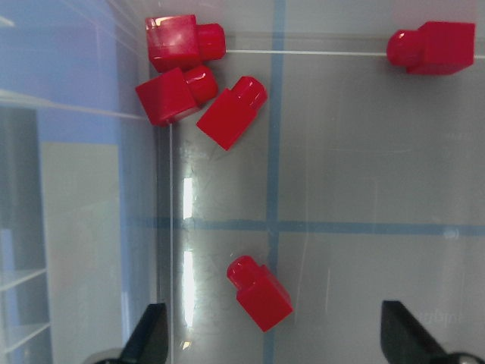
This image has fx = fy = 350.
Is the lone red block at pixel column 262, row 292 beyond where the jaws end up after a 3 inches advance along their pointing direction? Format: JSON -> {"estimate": true}
